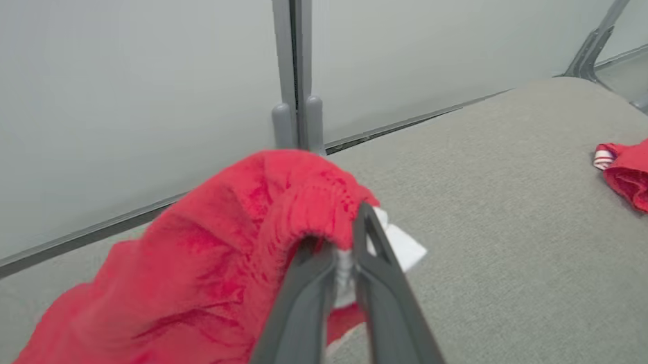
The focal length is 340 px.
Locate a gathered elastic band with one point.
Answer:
[317,200]

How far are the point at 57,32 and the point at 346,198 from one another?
1.809 feet

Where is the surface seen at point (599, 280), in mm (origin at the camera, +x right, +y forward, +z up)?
(292, 330, -105)

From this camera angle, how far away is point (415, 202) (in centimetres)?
40.0

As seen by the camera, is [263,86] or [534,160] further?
[263,86]

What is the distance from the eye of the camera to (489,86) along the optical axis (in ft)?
3.21

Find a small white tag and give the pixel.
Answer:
(406,248)

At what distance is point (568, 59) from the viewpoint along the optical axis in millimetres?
1051

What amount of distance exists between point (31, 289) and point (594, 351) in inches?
22.07

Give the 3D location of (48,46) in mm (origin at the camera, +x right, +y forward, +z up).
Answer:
(-368, 473, 181)

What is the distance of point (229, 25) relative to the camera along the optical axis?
554 millimetres

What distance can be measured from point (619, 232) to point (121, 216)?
86.8cm

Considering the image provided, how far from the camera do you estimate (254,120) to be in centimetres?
71.7

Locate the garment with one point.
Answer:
[199,283]

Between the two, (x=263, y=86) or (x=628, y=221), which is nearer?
(x=628, y=221)

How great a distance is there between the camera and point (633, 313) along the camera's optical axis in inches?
12.24

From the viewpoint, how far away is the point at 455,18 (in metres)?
0.73

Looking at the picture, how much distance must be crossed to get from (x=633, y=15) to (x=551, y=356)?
129.7cm

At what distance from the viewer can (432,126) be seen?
0.52 metres

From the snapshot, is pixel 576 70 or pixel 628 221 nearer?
pixel 628 221
